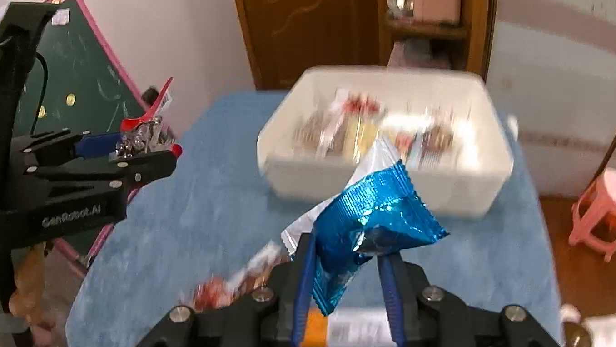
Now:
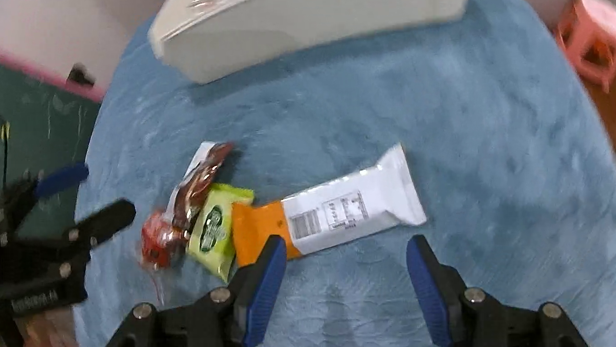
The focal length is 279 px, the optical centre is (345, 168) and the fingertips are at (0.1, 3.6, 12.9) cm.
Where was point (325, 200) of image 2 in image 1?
[356, 323]
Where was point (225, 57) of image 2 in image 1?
[308, 190]
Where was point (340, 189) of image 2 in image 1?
[368, 317]
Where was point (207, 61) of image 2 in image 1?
[293, 186]
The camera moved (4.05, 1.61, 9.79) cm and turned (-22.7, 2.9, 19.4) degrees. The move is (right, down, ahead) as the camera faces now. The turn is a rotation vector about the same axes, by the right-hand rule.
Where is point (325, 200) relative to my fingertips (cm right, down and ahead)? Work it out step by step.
In image 1: (356, 323)
Lens distortion: too large to triangulate
Estimated depth ≈ 16.7 cm
Right of the camera = (x - centre x) * depth / focal length = (325 - 345) * 16.7 / 279 = -1.2 cm
Down from the camera = (y - centre y) * depth / focal length = (200 - 168) * 16.7 / 279 = 1.9 cm
From the fingertips = (right, down, depth) - fingertips = (-1.2, 1.9, 16.7) - (0.1, 3.6, 12.9) = (-1.3, -1.7, 3.8) cm
Between the fingers? no
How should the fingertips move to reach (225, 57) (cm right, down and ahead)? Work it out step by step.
In image 1: (308, 190)
Lens distortion: too large to triangulate
Estimated depth ≈ 23.5 cm
Right of the camera ≈ -11.6 cm
Down from the camera ≈ -10.6 cm
From the fingertips = (right, down, depth) - fingertips = (-11.6, -10.6, 23.5) - (0.1, 3.6, 12.9) = (-11.7, -14.2, 10.6) cm
Between the fingers? no
